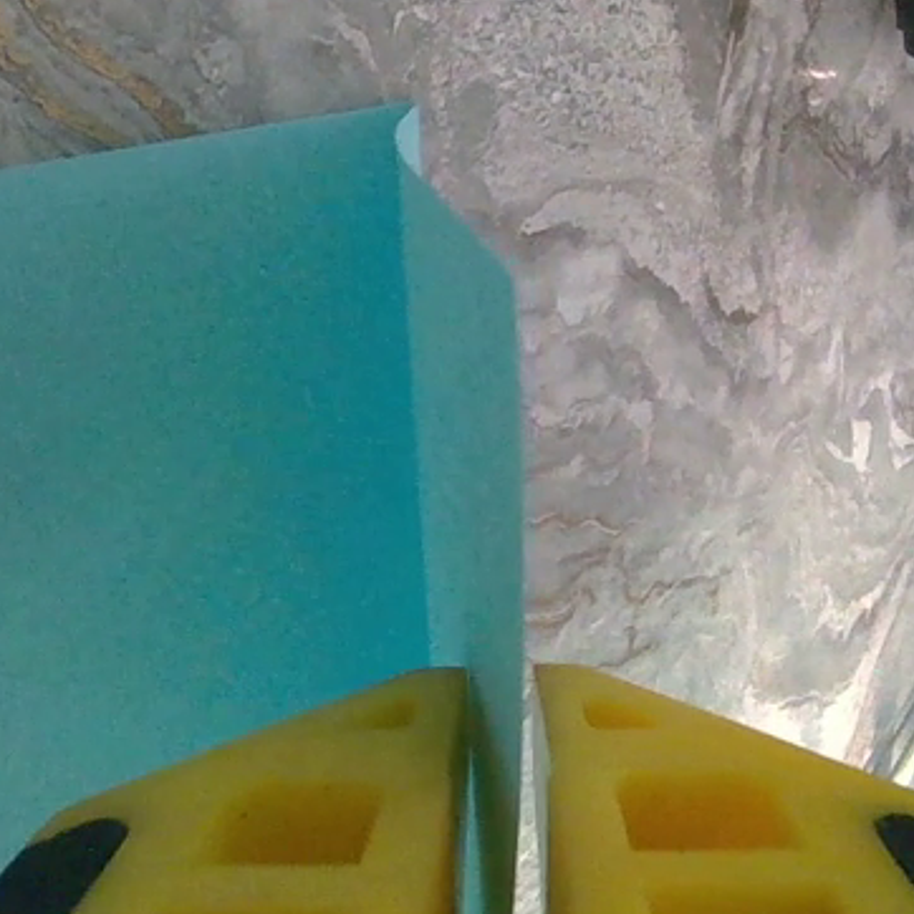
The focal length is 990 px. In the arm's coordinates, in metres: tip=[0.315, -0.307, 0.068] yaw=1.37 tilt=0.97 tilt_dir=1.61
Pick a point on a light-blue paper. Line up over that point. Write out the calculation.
Light-blue paper: pixel (92, 465)
Going straight down, the gripper lands at: (193, 588)
Error right in the picture ~ -0.010 m
Error up in the picture ~ 0.018 m
Picture right, in the arm's axes = (cos(yaw), sin(yaw)) = (cos(1.37), sin(1.37)) = (0.199, 0.980)
Picture up, in the arm's axes = (-sin(yaw), cos(yaw)) = (-0.980, 0.199)
Move = error right * picture right + error up * picture up = -0.010 * (0.199, 0.980) + 0.018 * (-0.980, 0.199) = (-0.020, -0.006) m
Target = tip + move = (0.315, -0.307) + (-0.020, -0.006) = (0.295, -0.313) m
Distance to move = sqrt((-0.020)**2 + (-0.006)**2) = 0.021 m
Lined up to begin with (within 0.02 m)? 0.021 >= 0.02, so no
